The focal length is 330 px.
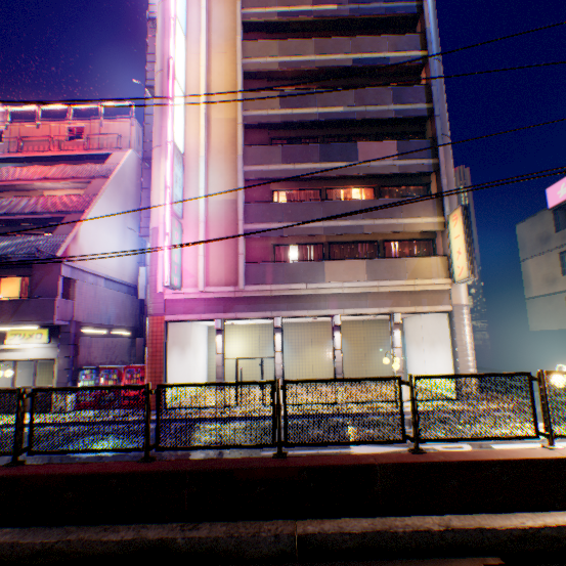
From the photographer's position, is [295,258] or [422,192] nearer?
[422,192]

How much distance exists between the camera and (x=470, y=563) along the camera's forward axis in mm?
4221

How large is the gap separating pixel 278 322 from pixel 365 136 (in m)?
11.9

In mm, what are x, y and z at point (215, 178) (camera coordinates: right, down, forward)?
(-3486, -5427, 17493)

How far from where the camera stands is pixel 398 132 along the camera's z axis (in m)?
18.7

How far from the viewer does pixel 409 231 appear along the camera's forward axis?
53.5 ft

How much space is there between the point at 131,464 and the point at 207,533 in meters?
1.77

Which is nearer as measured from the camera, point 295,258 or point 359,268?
point 359,268

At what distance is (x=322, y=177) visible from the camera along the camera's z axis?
18240mm

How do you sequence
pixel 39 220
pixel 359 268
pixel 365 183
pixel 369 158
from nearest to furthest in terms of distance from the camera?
pixel 359 268, pixel 369 158, pixel 365 183, pixel 39 220

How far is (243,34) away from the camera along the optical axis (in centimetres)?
1931

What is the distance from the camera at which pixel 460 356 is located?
15131mm

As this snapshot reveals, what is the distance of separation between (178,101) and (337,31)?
10830 mm

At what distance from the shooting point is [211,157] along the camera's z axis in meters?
17.7

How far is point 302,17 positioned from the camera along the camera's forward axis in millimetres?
18777

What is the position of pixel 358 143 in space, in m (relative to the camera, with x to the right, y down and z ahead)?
(3.99, -7.24, 17.21)

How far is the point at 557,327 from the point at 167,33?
30.3 meters

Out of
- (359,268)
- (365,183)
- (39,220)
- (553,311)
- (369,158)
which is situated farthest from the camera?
(553,311)

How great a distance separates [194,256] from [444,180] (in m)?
13.2

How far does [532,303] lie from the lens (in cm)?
2385

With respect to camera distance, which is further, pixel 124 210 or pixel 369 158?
pixel 124 210

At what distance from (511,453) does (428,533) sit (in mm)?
1950

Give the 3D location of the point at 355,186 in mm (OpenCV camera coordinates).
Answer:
(4083, -5335, 18282)
